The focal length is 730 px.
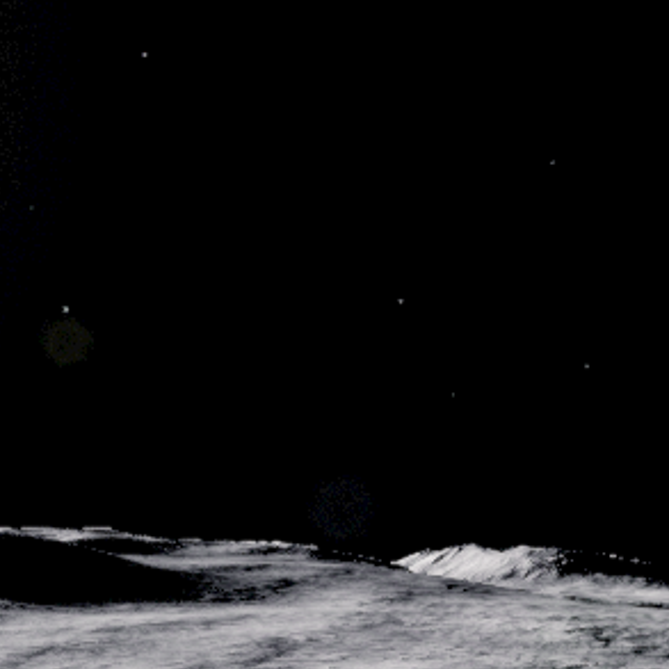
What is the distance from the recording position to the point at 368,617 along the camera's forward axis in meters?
77.2

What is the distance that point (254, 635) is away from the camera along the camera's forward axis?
2379 inches

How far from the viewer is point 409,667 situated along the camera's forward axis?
158 ft

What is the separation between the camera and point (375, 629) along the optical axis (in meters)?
67.0

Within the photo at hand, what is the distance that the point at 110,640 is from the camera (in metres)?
56.4

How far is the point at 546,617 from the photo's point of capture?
267 ft

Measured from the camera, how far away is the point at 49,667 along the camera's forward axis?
45640 mm

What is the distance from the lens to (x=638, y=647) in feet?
204

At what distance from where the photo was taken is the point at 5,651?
168ft
